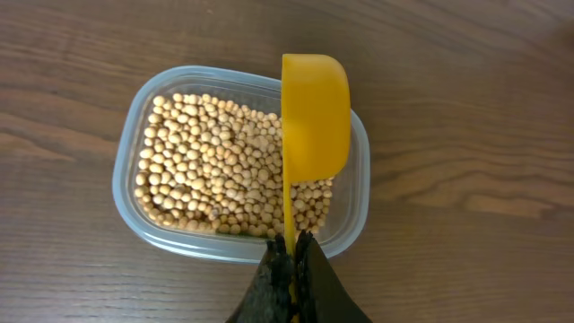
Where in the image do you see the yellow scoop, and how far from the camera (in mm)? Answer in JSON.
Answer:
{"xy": [313, 113], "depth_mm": 114}

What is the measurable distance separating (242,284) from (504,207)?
0.290m

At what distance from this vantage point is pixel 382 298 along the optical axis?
25.9 cm

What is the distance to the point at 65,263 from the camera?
209 millimetres

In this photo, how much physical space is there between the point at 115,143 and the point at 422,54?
0.336 m

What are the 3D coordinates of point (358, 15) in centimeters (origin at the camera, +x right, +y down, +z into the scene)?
(8.4, -16.3, 32.8)

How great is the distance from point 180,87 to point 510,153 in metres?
0.365

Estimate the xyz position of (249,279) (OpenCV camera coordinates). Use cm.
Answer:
(-2.8, 9.7, 23.6)

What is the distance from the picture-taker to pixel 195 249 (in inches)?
6.57

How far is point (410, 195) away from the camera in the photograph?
11.41 inches

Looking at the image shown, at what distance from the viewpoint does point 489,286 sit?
288mm

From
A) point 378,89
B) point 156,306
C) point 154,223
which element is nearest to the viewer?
point 154,223

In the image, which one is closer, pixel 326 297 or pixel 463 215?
pixel 326 297

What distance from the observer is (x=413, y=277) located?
270 millimetres

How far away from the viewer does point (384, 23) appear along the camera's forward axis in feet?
1.098

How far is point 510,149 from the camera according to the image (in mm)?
338

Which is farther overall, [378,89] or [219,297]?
[378,89]

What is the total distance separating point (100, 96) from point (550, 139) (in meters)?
0.498
